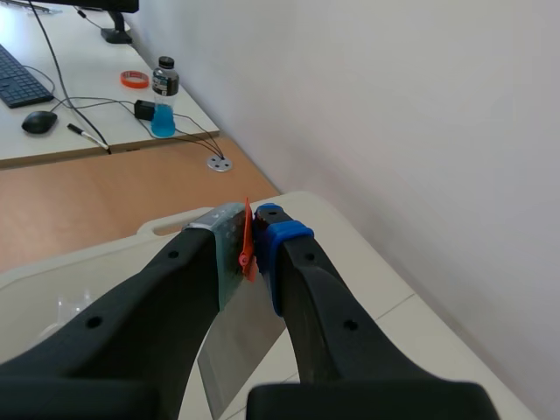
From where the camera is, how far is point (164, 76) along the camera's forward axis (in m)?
0.874

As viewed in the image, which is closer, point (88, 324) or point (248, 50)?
point (88, 324)

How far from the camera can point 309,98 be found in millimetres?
805

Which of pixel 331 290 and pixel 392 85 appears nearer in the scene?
pixel 331 290

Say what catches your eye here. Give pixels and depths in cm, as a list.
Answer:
- orange handle (246, 249): 12.2 cm

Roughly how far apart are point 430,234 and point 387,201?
0.355 feet

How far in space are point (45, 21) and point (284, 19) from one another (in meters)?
1.077

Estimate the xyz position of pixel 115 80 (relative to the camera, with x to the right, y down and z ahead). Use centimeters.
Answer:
(-56.9, -43.1, 113.9)

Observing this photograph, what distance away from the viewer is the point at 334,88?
0.743 meters

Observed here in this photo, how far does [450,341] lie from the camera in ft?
1.644

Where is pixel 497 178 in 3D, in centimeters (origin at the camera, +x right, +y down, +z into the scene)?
(34.0, -4.8, 54.4)

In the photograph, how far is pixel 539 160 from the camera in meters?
0.494

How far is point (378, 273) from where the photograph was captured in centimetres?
55.9

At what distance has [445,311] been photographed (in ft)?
2.228

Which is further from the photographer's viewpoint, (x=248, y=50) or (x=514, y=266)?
(x=248, y=50)

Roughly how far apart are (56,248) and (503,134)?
832 millimetres

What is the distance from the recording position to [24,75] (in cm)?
99.2

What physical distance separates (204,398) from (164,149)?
0.764 metres
